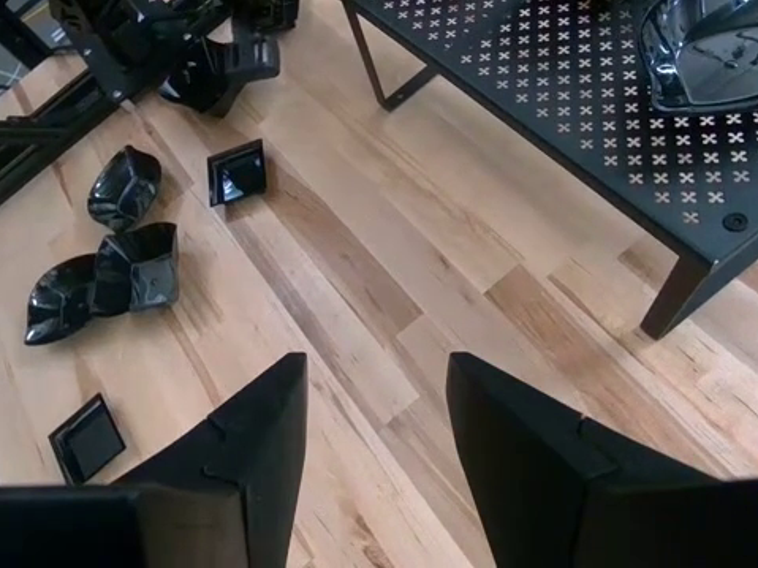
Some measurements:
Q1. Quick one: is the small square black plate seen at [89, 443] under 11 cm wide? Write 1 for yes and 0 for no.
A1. 1

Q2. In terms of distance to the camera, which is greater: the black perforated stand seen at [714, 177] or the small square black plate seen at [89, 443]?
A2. The small square black plate.

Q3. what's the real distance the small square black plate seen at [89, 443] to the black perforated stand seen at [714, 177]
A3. 0.493 m.

